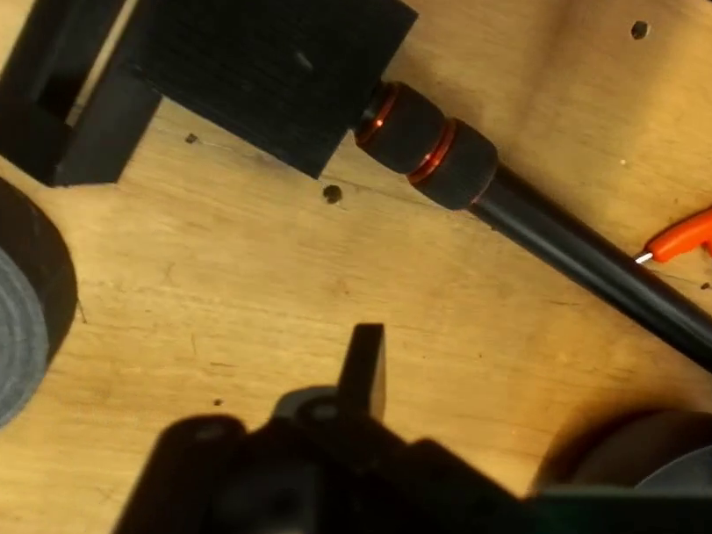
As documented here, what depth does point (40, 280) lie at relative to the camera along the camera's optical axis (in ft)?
0.954

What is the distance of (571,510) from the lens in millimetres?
90

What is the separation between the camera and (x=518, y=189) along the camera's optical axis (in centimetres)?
30.1

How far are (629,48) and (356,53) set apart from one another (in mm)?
151

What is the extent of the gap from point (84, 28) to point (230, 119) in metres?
0.060

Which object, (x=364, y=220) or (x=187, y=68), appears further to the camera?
(x=364, y=220)

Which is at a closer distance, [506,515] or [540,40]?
[506,515]

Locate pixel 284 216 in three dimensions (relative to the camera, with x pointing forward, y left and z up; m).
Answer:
(0.327, 0.034, 0.025)

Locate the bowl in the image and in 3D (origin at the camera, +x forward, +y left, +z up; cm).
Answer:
(649, 451), at (35.2, -16.7, -10.6)

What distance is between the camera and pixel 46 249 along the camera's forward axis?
0.997 ft

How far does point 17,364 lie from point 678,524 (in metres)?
0.279

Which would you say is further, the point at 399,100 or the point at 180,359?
the point at 180,359

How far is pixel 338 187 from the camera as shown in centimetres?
32.4

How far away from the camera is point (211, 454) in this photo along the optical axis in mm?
105

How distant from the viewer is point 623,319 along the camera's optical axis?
37.9 cm

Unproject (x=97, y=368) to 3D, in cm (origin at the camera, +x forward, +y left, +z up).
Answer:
(35.0, 13.0, -5.2)

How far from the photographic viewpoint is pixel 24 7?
0.279 metres

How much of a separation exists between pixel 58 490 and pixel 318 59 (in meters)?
0.279
